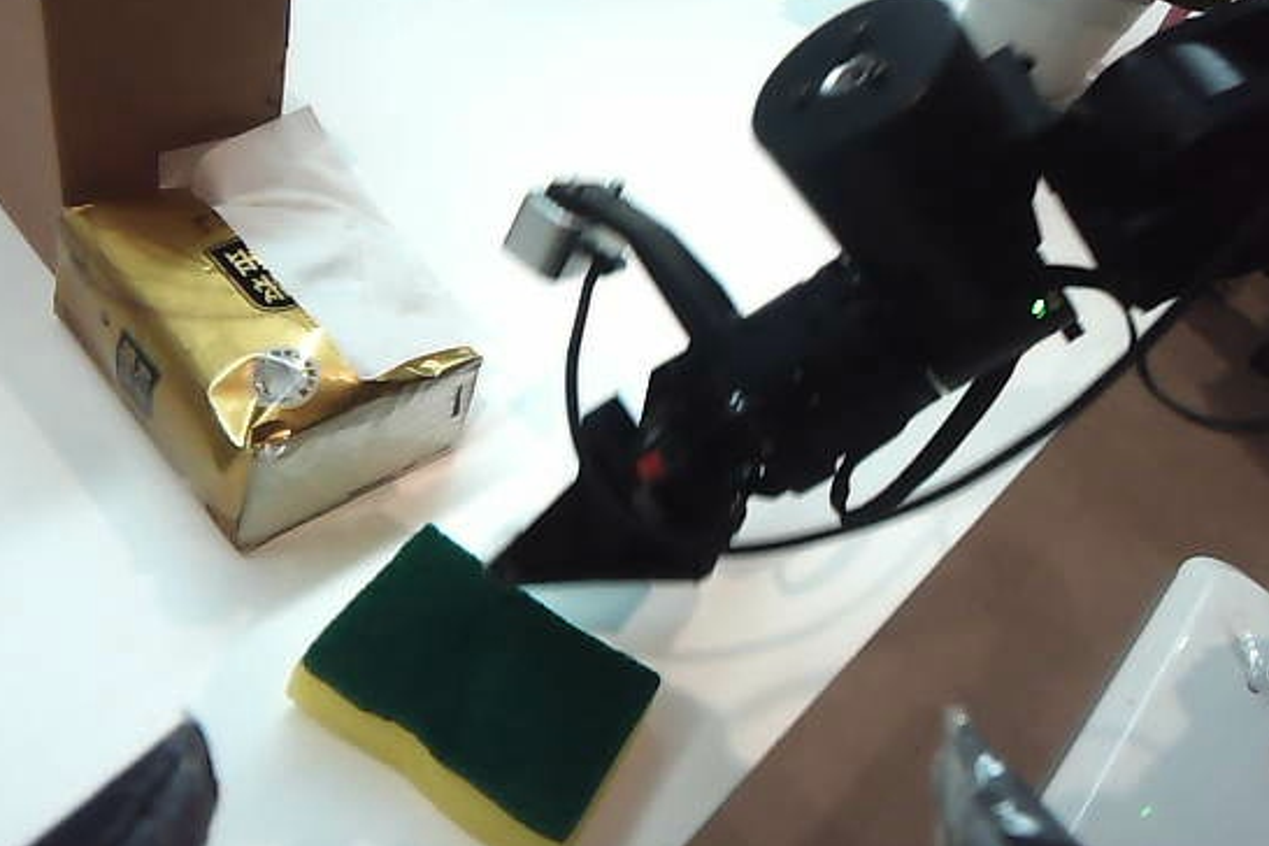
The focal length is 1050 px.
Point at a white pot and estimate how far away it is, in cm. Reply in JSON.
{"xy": [1040, 5], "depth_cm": 86.9}
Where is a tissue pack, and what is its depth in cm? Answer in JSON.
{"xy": [245, 393], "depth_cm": 36.2}
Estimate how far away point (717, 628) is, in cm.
42.5
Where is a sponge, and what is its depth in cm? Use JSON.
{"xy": [440, 672], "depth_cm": 34.4}
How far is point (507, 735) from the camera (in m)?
0.34
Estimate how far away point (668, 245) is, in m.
0.34
